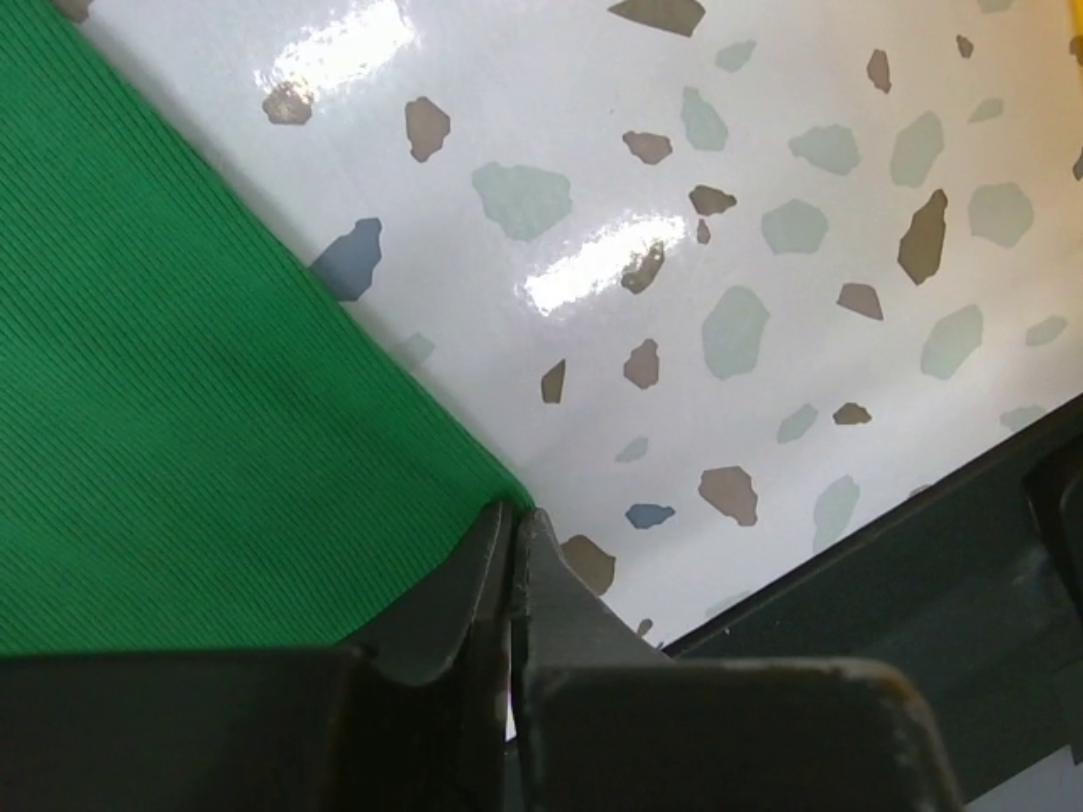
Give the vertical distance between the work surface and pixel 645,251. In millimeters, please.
around 0 mm
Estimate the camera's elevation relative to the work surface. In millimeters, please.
around 137 mm
